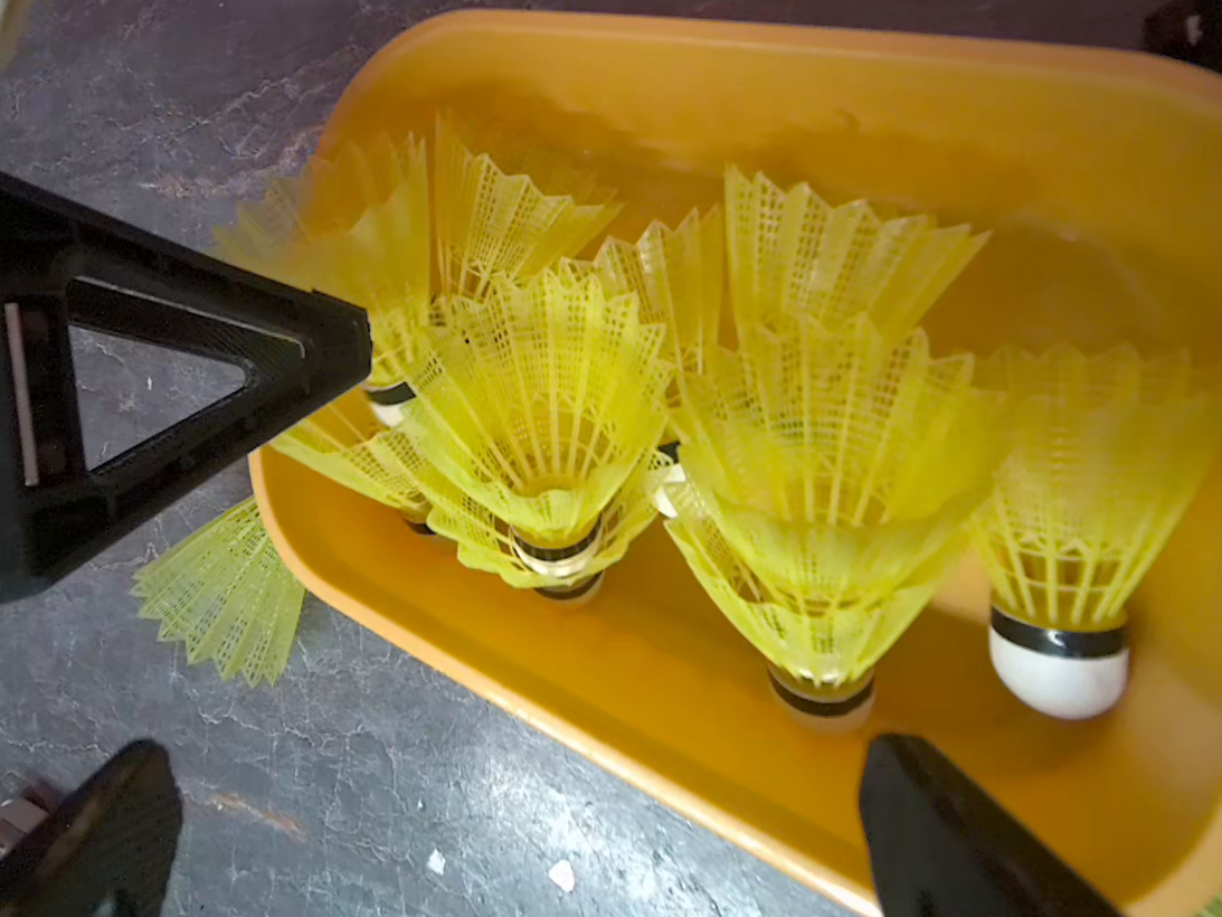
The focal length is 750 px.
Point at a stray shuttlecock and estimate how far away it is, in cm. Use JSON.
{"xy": [220, 593], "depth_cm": 26.5}
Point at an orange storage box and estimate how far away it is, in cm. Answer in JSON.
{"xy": [1174, 216], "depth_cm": 16.0}
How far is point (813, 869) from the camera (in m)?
0.152
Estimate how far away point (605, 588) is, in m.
0.239
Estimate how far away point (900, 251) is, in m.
0.167
